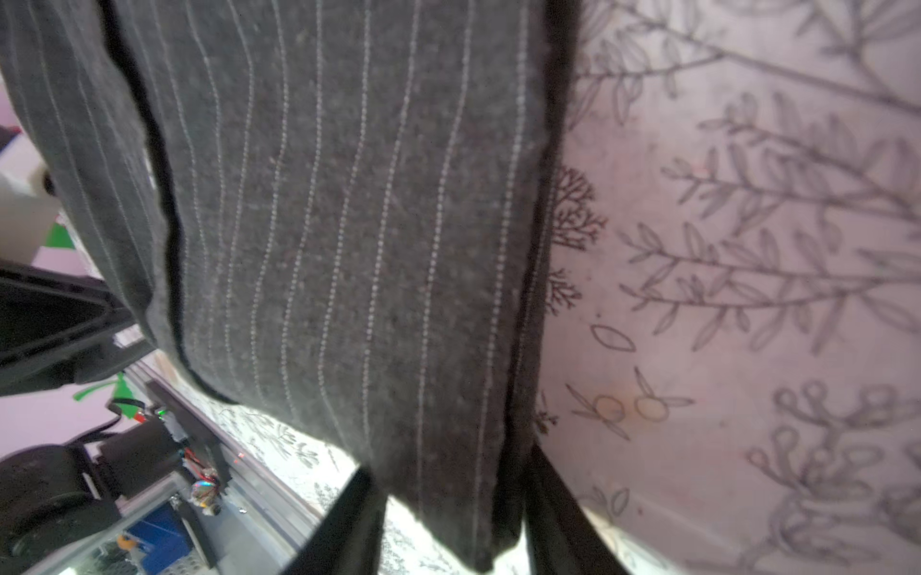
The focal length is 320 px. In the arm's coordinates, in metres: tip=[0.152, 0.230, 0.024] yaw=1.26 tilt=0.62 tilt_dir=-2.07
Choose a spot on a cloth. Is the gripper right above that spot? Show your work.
Cloth: pixel (299, 160)
Spot straight below the gripper: (452, 464)
Offset right in the image ≈ -0.029 m
Offset up in the image ≈ 0.078 m
Image right, in the arm's axes = (cos(yaw), sin(yaw)) = (cos(1.26), sin(1.26)) = (0.306, 0.952)
Image up, in the arm's axes = (-sin(yaw), cos(yaw)) = (-0.952, 0.306)
Move = offset right × image right + offset up × image up = -0.029 × (0.306, 0.952) + 0.078 × (-0.952, 0.306) = (-0.083, -0.004) m
Goal = tip + move = (0.152, 0.230) + (-0.083, -0.004) = (0.069, 0.226) m
Length of the move = √((-0.083)² + (-0.004)²) = 0.083 m
Lined up (within 0.02 m)? 0.083 ≥ 0.02, so no
